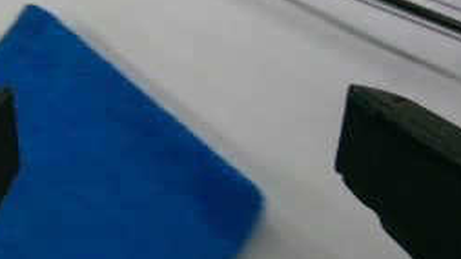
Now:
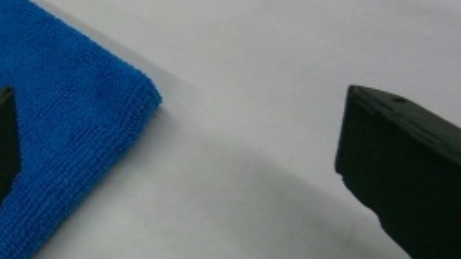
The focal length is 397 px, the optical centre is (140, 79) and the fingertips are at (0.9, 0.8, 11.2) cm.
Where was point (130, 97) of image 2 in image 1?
[237, 208]
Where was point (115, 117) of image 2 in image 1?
[221, 228]
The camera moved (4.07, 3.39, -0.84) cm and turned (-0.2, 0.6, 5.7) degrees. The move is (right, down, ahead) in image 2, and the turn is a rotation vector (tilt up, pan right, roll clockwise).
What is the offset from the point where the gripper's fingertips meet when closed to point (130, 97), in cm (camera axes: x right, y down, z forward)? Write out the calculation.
Match in image 1: (237, 208)
Lens distortion: small
Corrected for the turn = (237, 208) rotated by (0.2, -0.6, -5.7) degrees = (245, 196)
Parallax in x = 245 - 130 = 115 px
Pixels from centre = 245 - 140 = 105 px
Depth = (focal length × move right - pixels from centre × move ahead) / parallax = (397 × 4.07 - 105 × (-0.84)) / 115 = (1615.79 - (-88.2)) / 115 = 1703.99 / 115 = 14.8 cm
Right of the camera = (x - centre x) × depth / focal length = (130 - 140) × 14.8 / 397 = -0.4 cm
Down from the camera = (y - centre y) × depth / focal length = (97 - 79) × 14.8 / 397 = 0.7 cm
Offset = (right, down, depth) - fingertips = (-0.4, 0.7, 14.8) - (0.9, 0.8, 11.2) = (-1.3, -0.1, 3.6) cm
Would the fingertips close on that exact spot? no
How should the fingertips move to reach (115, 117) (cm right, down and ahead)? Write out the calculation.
Match in image 1: (221, 228)
Lens distortion: small
Corrected for the turn = (221, 228) rotated by (0.2, -0.6, -5.7) degrees = (231, 218)
Parallax in x = 231 - 115 = 116 px
Pixels from centre = 231 - 140 = 91 px
Depth = (focal length × move right - pixels from centre × move ahead) / parallax = (397 × 4.07 - 91 × (-0.84)) / 116 = (1615.79 - (-76.44)) / 116 = 1692.23 / 116 = 14.6 cm
Right of the camera = (x - centre x) × depth / focal length = (115 - 140) × 14.6 / 397 = -0.9 cm
Down from the camera = (y - centre y) × depth / focal length = (117 - 79) × 14.6 / 397 = 1.4 cm
Offset = (right, down, depth) - fingertips = (-0.9, 1.4, 14.6) - (0.9, 0.8, 11.2) = (-1.8, 0.6, 3.4) cm
Would the fingertips close on that exact spot? no
